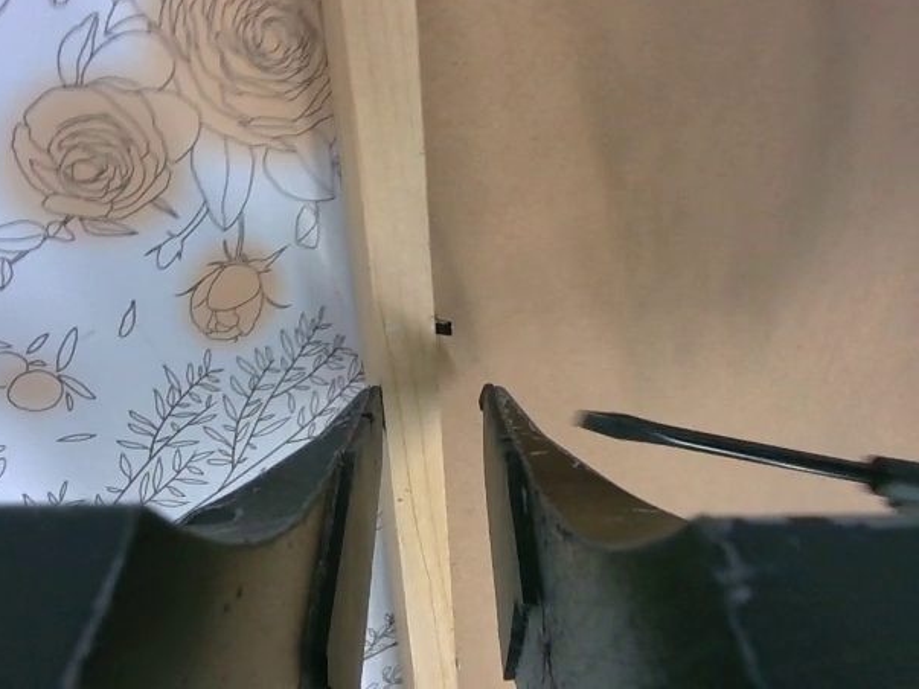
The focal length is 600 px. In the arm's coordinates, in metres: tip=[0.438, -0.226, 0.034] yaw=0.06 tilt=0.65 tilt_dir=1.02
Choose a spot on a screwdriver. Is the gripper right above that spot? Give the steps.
Screwdriver: at (890, 479)
Spot straight below the gripper: (432, 403)
Gap right in the image ≈ 0.084 m
Gap up in the image ≈ -0.007 m
Image right, in the arm's axes = (cos(yaw), sin(yaw)) = (cos(0.06), sin(0.06)) = (0.998, 0.060)
Image up, in the arm's axes = (-sin(yaw), cos(yaw)) = (-0.060, 0.998)
Move = gap right × image right + gap up × image up = 0.084 × (0.998, 0.060) + (-0.007) × (-0.060, 0.998) = (0.084, -0.002) m
New position = tip + move = (0.438, -0.226) + (0.084, -0.002) = (0.522, -0.228) m
Distance to move = √(0.084² + (-0.002)²) = 0.084 m
Lined up (within 0.02 m)? 0.084 ≥ 0.02, so no
